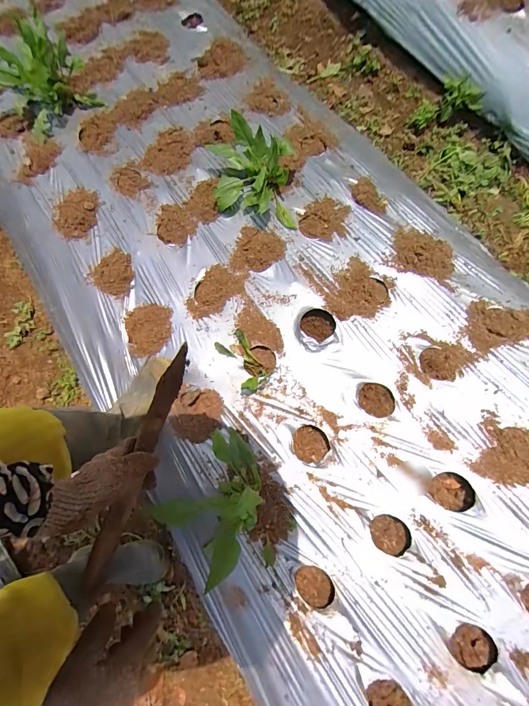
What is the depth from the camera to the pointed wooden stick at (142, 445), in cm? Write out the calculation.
Opposite edges: (183, 343), (86, 597)
True size across the view ~ 35.7 cm
Apparent size = sqrt((183 - 86)**2 + (597 - 343)**2) = 272 px
Focal length ~ 370 px
Distance = focal length * true size / apparent size = 370 * 35.7 / 272 = 48.6 cm
